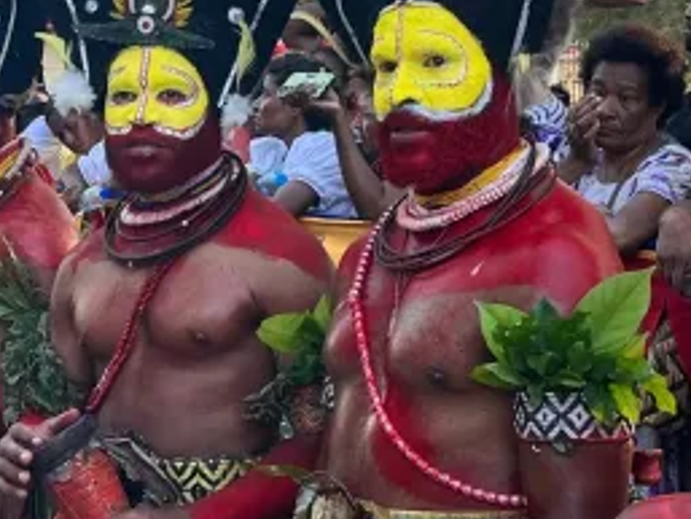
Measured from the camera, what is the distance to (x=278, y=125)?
276 inches

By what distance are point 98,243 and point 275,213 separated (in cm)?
43

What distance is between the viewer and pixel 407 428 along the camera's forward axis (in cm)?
342

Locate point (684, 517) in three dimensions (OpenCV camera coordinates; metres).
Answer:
(0.51, 0.39, 2.88)

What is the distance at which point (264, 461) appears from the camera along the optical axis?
3.86 m

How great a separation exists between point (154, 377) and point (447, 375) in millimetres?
902

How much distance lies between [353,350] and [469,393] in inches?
10.7

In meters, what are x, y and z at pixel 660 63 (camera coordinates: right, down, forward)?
(0.89, -0.56, 5.40)

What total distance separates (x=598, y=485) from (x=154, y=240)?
1271 mm

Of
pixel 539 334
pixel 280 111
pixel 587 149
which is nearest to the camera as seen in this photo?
pixel 539 334

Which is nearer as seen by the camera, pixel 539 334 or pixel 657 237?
pixel 539 334

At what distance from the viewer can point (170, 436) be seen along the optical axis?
157 inches

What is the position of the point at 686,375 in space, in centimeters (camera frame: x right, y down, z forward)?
(82, 28, 460)

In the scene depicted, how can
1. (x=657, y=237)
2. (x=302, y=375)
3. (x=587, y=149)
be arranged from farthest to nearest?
(x=587, y=149)
(x=657, y=237)
(x=302, y=375)

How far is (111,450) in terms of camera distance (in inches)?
156

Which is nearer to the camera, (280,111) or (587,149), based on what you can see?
(587,149)

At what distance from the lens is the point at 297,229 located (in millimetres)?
4104

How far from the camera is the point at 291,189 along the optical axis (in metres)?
6.34

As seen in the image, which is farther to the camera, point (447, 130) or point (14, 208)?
point (14, 208)

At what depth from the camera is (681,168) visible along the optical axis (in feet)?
17.2

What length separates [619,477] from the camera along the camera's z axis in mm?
3249

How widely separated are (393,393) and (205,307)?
647 millimetres

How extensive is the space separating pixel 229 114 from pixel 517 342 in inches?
48.7
